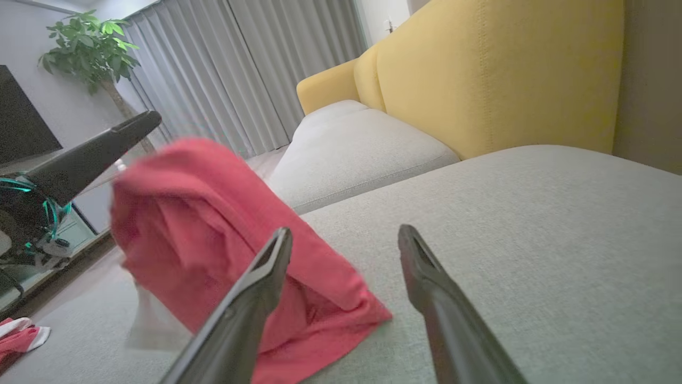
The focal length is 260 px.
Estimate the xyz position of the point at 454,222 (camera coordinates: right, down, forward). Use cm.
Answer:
(12.9, 1.0, 29.8)

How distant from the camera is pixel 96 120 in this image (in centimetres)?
263.6

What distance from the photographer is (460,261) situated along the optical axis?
0.801 feet

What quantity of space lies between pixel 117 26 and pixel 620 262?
13.176ft

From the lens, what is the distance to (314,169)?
0.74 metres

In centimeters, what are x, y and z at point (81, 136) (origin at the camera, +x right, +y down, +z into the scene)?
(-248.6, -73.3, 241.2)

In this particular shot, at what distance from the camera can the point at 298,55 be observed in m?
3.23

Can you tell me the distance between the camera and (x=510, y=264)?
0.22 meters

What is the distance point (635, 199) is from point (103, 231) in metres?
2.81

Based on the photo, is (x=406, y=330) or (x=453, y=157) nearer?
(x=406, y=330)

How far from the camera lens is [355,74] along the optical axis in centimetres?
238.8

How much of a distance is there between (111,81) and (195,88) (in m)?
0.89

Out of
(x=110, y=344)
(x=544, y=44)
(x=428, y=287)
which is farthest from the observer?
(x=544, y=44)

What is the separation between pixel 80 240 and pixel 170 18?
2753 mm

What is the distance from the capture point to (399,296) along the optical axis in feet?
0.75

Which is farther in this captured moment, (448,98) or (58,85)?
(58,85)

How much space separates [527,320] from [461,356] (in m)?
0.16

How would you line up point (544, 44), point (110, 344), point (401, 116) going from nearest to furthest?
1. point (110, 344)
2. point (544, 44)
3. point (401, 116)

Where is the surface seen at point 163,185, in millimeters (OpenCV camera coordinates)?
(-106, -16, 155)

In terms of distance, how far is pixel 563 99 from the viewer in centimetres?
50.4

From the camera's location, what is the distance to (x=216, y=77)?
329.8cm

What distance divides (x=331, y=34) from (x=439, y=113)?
10.198 ft
